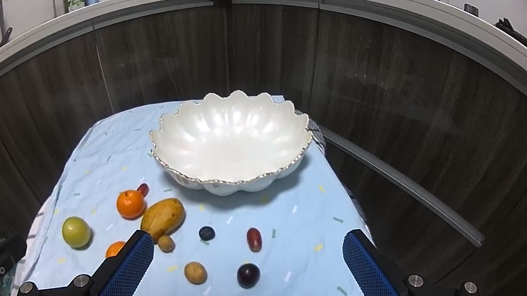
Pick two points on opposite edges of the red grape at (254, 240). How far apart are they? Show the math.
Actual size ≈ 3.2 cm
Edge pixels: (254, 227), (254, 252)
Size in the image = 252 - 227 = 25 px
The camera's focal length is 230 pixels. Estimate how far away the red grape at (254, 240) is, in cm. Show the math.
Distance from the camera = focal length × actual size / size in the image = 230 × 3.2 / 25 = 29.4 cm
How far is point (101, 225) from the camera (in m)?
0.30
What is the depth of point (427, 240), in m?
0.43
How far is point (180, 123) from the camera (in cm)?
45.4
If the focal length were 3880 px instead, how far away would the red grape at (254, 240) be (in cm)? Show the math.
Distance from the camera = focal length × actual size / size in the image = 3880 × 3.2 / 25 = 496.6 cm
